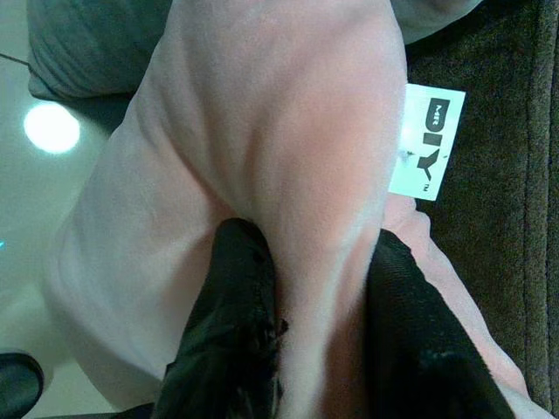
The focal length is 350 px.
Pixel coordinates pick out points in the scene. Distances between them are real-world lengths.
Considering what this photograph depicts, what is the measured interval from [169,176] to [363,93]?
68 millimetres

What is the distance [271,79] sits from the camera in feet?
0.25

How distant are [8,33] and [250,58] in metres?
0.38

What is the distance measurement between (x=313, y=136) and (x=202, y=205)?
4.9 cm

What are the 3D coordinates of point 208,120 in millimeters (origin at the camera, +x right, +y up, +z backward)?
(-19, 22, -92)

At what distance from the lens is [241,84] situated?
0.265 feet

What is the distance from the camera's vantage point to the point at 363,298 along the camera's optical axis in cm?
6.9

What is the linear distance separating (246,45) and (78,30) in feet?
0.76

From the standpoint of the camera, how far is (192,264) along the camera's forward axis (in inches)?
4.44

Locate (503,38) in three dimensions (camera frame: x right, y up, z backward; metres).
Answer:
(0.105, 0.080, -0.167)

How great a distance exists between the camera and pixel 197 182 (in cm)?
10.6

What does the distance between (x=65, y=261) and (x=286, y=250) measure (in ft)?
0.47

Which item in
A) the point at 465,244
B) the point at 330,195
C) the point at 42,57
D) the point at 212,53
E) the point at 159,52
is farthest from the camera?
the point at 42,57

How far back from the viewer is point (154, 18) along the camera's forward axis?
203mm

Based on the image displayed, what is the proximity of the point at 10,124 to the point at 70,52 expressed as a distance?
11.9cm

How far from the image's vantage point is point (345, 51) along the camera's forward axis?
75mm

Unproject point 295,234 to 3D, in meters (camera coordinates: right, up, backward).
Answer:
(0.003, -0.005, -0.067)

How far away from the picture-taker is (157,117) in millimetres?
114

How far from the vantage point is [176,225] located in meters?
0.11

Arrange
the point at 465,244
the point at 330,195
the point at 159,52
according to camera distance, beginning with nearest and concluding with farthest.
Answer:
the point at 330,195 → the point at 159,52 → the point at 465,244

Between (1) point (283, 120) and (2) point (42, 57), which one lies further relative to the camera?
(2) point (42, 57)

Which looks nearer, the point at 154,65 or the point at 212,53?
the point at 212,53

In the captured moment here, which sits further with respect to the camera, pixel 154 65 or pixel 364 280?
pixel 154 65
